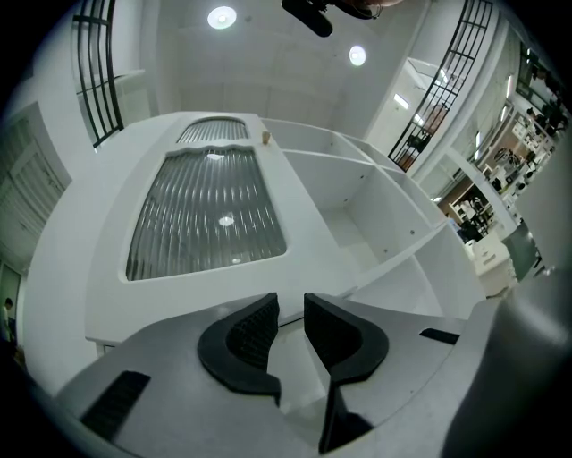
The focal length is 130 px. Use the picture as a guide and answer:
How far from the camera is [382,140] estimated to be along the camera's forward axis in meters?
3.233

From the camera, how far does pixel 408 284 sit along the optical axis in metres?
0.449

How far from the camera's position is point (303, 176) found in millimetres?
378

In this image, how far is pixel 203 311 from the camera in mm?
70

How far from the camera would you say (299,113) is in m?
3.454

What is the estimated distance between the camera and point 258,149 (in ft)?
0.776

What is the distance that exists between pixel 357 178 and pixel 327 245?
42.9 cm

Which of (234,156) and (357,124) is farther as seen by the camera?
(357,124)

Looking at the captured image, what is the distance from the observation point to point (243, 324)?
63mm

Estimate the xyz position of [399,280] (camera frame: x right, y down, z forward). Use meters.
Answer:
(0.449, 0.217, 0.448)

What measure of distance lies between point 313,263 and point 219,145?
0.887 ft

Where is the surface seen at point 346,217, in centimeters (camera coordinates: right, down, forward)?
(24.5, -4.5, 56.5)

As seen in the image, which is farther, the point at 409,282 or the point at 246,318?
the point at 409,282

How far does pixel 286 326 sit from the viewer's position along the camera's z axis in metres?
0.105

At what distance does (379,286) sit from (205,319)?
536 millimetres

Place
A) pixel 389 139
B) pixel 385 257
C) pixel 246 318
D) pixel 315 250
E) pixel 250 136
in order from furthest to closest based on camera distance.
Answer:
pixel 389 139 → pixel 385 257 → pixel 250 136 → pixel 315 250 → pixel 246 318

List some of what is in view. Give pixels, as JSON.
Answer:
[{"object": "cabinet door", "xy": [205, 209]}]

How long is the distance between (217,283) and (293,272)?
0.215 feet
